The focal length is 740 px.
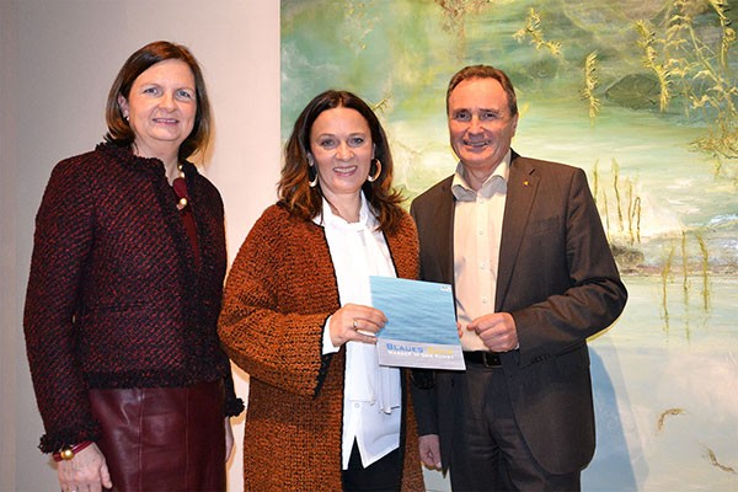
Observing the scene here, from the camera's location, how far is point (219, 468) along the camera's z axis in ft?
6.74

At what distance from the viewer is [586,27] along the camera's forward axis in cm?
291

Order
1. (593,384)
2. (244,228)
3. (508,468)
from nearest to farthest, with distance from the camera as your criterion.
(508,468)
(593,384)
(244,228)

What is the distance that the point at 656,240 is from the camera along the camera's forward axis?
2.84 metres

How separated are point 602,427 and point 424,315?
1313 millimetres

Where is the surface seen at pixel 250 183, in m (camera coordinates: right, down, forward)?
(-0.56, -0.29, 3.48)

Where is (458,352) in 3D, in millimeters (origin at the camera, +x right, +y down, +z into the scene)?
(240, 287, 1996)

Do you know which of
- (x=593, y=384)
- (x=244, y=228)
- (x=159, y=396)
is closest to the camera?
(x=159, y=396)

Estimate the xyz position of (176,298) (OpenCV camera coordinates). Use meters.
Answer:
(-0.50, 0.14, 1.94)

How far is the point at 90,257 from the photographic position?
1891mm

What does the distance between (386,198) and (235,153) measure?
1429 millimetres

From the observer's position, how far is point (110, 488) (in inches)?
72.6

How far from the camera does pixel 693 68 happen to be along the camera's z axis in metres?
2.79

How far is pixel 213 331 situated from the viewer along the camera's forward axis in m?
2.04

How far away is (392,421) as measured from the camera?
6.69 feet

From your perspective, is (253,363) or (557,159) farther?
(557,159)

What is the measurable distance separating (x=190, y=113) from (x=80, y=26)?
7.24 feet

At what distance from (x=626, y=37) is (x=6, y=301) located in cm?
330

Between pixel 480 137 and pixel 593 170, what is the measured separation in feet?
2.44

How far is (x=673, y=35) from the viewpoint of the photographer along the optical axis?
2.81 meters

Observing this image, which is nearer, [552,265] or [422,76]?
[552,265]

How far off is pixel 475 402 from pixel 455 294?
34 centimetres

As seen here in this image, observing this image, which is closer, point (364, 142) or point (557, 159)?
point (364, 142)
